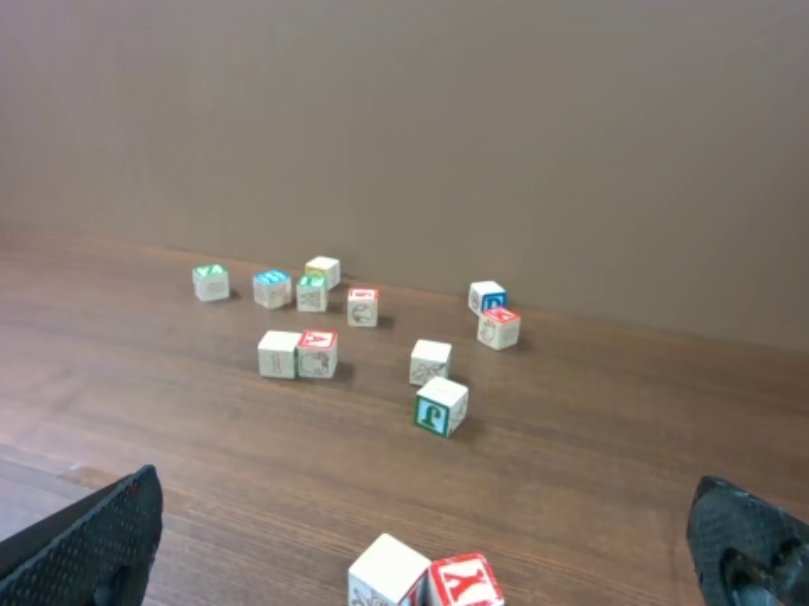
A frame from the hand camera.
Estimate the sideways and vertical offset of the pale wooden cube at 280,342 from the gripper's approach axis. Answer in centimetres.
left: 12.5, down: 15.1
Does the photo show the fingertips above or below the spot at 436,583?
Above
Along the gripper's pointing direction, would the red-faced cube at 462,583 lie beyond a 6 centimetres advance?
Yep
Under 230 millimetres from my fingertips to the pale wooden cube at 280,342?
Nope
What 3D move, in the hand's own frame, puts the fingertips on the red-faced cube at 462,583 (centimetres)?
right: 1.7, down: 16.1, forward: 11.0
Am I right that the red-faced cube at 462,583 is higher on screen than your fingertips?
Nope
